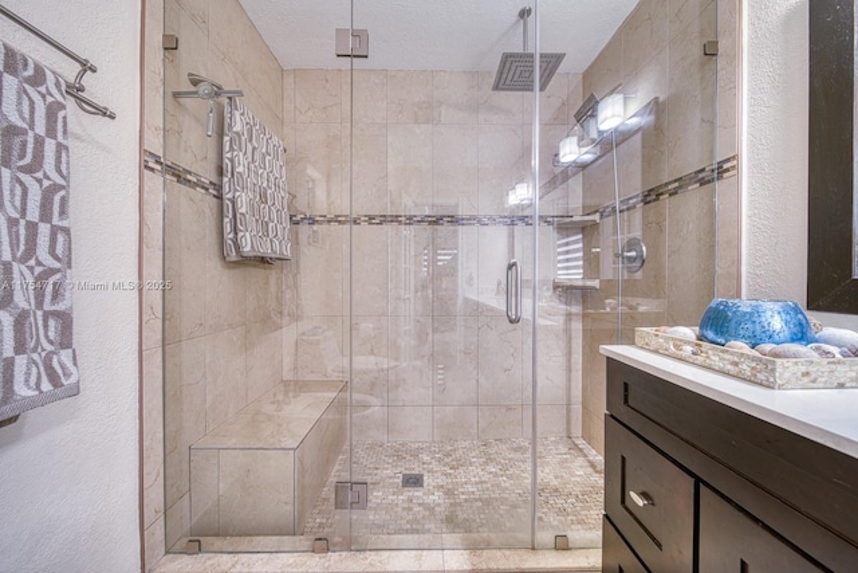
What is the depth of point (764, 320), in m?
0.75
